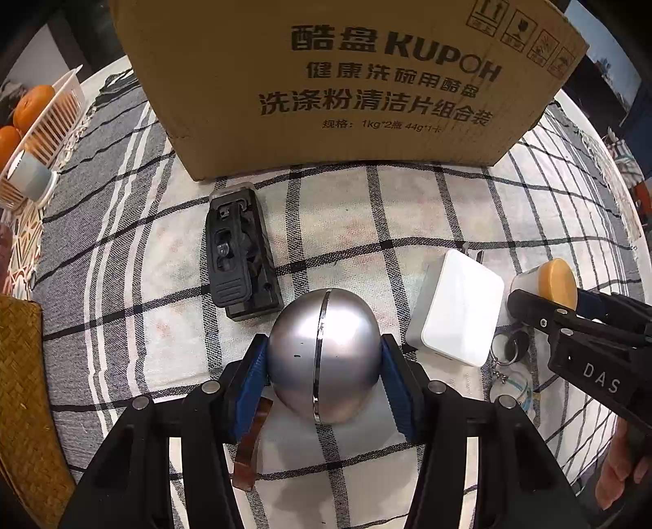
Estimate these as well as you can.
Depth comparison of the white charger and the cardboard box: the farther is the white charger.
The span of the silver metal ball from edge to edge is 0.050 meters.
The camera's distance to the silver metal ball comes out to 0.099 meters.
